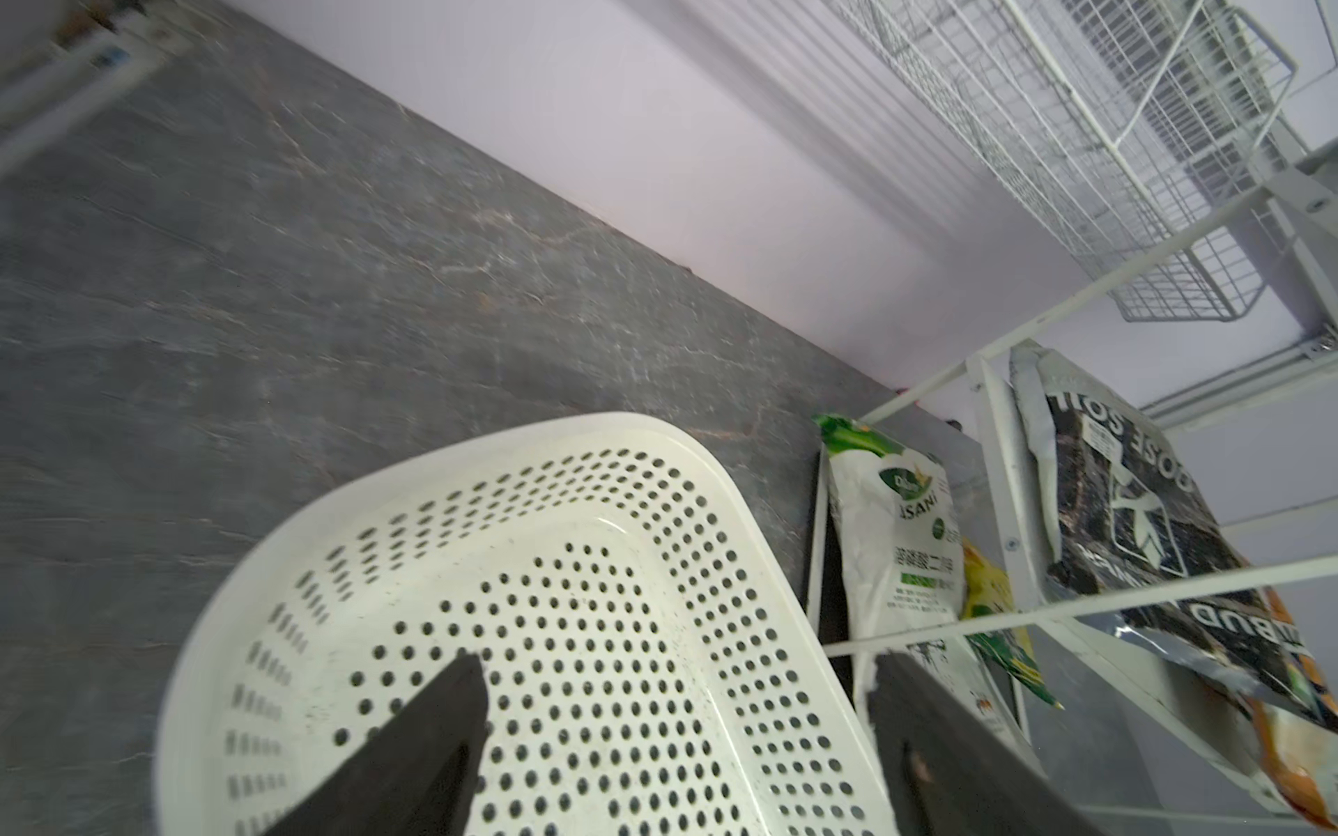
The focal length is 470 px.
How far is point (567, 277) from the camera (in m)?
0.408
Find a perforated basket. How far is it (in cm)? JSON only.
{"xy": [580, 427], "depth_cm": 23.8}
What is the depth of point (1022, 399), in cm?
35.2
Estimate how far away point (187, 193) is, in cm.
26.9
